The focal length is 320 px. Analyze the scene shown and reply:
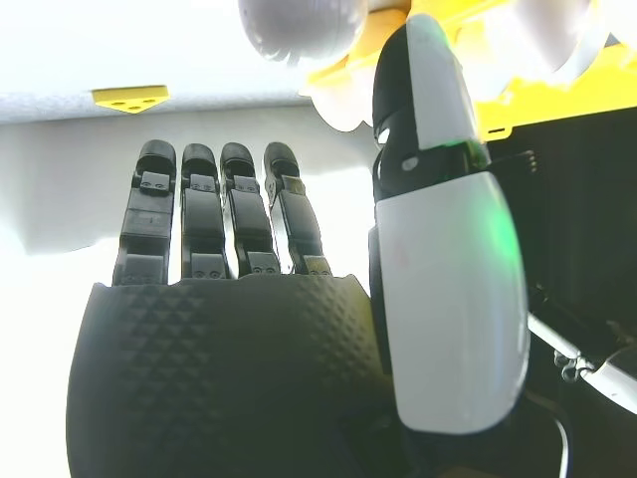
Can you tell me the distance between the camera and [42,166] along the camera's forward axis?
0.31 m

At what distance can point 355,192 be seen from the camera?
0.47 metres

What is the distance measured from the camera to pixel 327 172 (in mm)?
449

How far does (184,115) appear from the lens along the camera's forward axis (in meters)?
0.37

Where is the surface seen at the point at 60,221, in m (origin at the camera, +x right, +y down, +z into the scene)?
(-0.271, -0.028, 0.316)

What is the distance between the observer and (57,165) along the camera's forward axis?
1.032ft

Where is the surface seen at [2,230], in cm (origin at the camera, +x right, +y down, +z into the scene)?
(-31.8, -1.8, 29.9)

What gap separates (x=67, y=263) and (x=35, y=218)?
0.177 feet

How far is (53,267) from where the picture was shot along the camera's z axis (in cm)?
31.3

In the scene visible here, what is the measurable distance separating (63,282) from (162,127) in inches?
7.77

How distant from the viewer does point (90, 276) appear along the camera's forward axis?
326 millimetres

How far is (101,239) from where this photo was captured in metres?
0.33

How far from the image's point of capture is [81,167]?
323mm

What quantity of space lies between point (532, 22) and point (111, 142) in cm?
38.0

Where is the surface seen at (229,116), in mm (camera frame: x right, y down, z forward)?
(-115, -165, 391)
